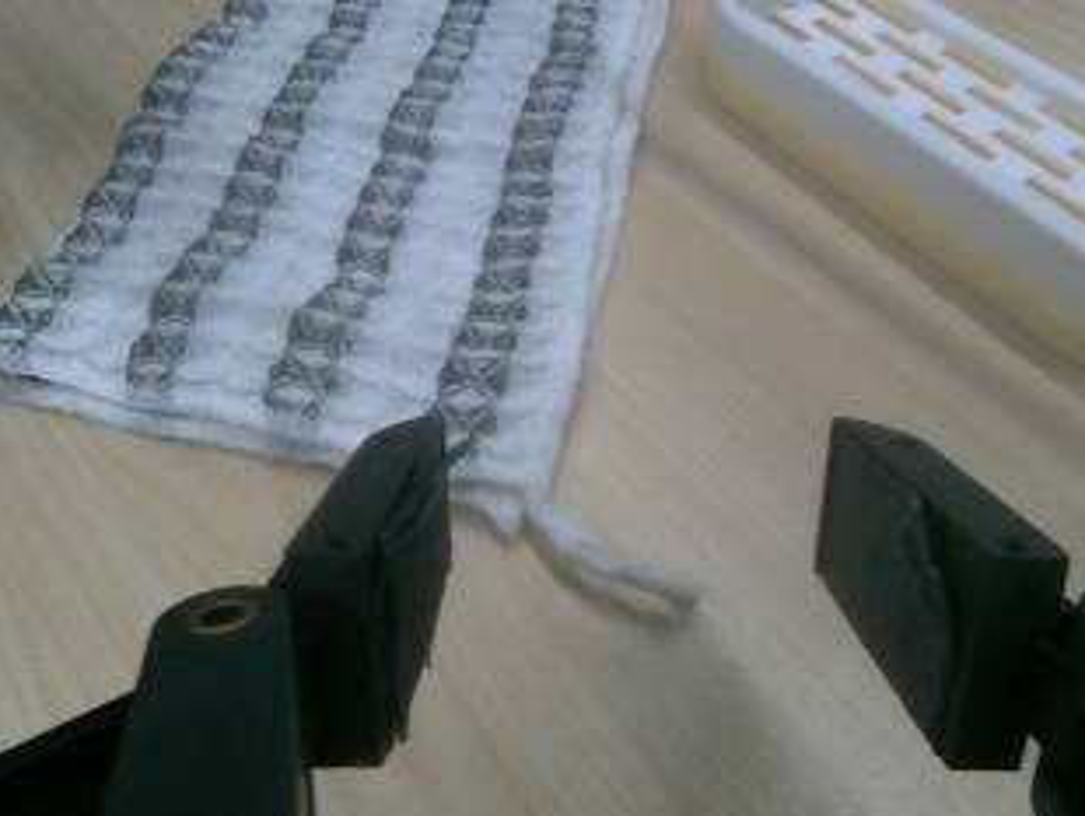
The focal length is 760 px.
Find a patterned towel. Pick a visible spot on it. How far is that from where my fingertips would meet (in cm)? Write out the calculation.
Where the fingertips would meet: pixel (625, 464), depth ~ 11.2 cm
Patterned towel: pixel (323, 271), depth ~ 18.5 cm
Forward = object depth - fingertip depth = 18.5 - 11.2 = 7.3 cm
Right of the fingertips ~ -6.8 cm
Down from the fingertips ~ -4.3 cm
Straight-line distance = sqrt(forward**2 + right**2 + down**2) = sqrt(7.3**2 + (-6.8)**2 + (-4.3)**2) = 10.9 cm
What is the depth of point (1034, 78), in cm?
19.9
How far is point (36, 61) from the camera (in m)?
0.236
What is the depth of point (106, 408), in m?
0.166
